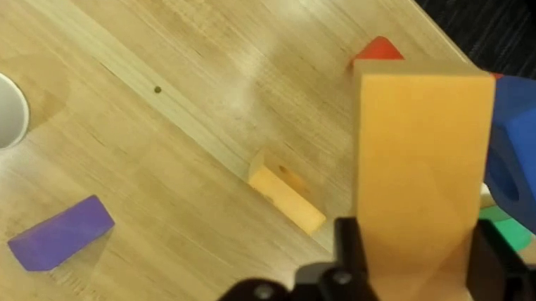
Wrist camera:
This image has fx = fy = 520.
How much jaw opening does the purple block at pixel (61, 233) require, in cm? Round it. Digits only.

4

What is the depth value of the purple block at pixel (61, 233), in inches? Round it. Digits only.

19

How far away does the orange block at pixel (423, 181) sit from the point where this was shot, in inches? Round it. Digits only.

6

